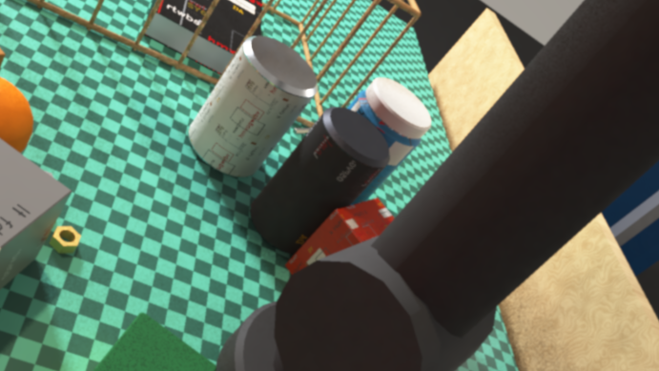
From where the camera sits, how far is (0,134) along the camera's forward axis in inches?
15.69

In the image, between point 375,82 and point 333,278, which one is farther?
point 375,82

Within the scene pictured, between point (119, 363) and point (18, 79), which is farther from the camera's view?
point (18, 79)

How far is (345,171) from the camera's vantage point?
496 millimetres

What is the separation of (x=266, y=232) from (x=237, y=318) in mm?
92

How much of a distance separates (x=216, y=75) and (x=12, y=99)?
0.299 m

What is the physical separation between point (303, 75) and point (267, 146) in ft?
0.227

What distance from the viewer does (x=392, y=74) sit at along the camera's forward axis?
0.996 m

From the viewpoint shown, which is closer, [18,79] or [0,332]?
[0,332]

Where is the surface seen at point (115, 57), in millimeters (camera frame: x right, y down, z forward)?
(-201, -120, 603)

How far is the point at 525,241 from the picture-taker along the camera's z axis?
31.1cm

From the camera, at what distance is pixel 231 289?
48.9 cm

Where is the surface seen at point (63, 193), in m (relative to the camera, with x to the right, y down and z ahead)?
(-0.153, 0.004, 0.366)

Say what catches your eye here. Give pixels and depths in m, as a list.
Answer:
- book (193, 7): 0.695 m
- nut (68, 235): 0.428 m

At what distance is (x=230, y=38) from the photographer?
697 millimetres

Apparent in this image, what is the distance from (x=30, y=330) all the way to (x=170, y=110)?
0.904 ft

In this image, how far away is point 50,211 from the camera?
1.170 ft

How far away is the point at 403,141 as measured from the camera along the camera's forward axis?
575mm
